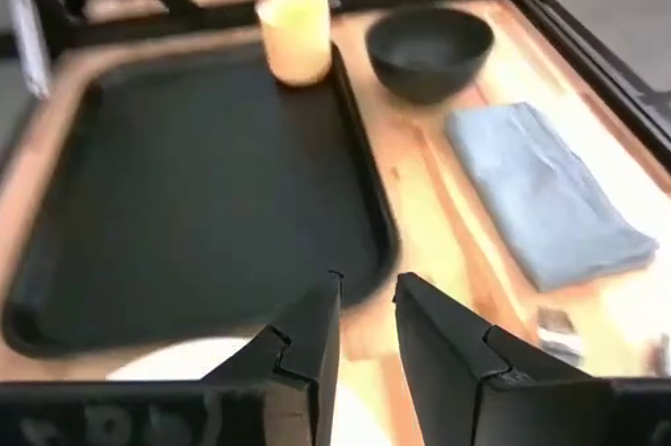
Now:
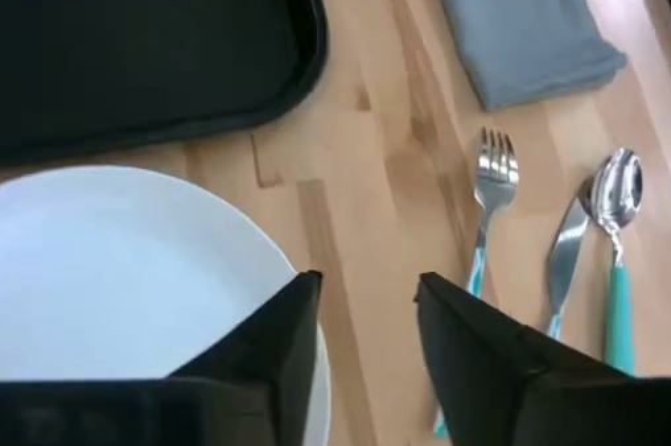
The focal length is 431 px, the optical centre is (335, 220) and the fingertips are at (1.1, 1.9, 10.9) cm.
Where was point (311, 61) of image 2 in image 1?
[387, 256]
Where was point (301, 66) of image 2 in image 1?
[381, 259]
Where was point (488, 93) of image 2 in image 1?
[538, 276]
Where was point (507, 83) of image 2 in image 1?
[555, 267]
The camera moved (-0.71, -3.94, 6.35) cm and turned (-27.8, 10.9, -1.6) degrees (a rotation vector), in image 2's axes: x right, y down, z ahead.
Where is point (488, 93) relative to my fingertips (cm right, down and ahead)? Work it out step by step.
Match in image 1: (538, 276)
Lens distortion: small
Corrected for the turn = (538, 276) rotated by (27.8, -10.9, 1.6) degrees = (453, 67)
Parallax in x = 453 - 488 = -35 px
Pixels from centre = 453 - 335 = 118 px
Depth = (focal length * move right - pixels from centre * move ahead) / parallax = (431 * (-0.71) - 118 * 6.35) / (-35) = (-306.01 - 749.3) / (-35) = -1055.31 / (-35) = 30.2 cm
Right of the camera = (x - centre x) * depth / focal length = (488 - 335) * 30.2 / 431 = 10.7 cm
Down from the camera = (y - centre y) * depth / focal length = (93 - 220) * 30.2 / 431 = -8.9 cm
Offset = (right, down, depth) - fingertips = (10.7, -8.9, 30.2) - (1.1, 1.9, 10.9) = (9.6, -10.8, 19.3) cm
Is that point where the fingertips would close? no
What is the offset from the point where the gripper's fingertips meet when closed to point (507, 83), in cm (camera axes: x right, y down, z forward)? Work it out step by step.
Match in image 1: (555, 267)
Lens distortion: small
Corrected for the turn = (555, 267) rotated by (27.8, -10.9, 1.6) degrees = (470, 59)
Parallax in x = 470 - 507 = -37 px
Pixels from centre = 470 - 335 = 135 px
Depth = (focal length * move right - pixels from centre * move ahead) / parallax = (431 * (-0.71) - 135 * 6.35) / (-37) = (-306.01 - 857.25) / (-37) = -1163.26 / (-37) = 31.4 cm
Right of the camera: about 12.7 cm
Down from the camera: about -10.0 cm
Offset = (right, down, depth) - fingertips = (12.7, -10.0, 31.4) - (1.1, 1.9, 10.9) = (11.6, -11.9, 20.5) cm
Is that point where the fingertips would close? no
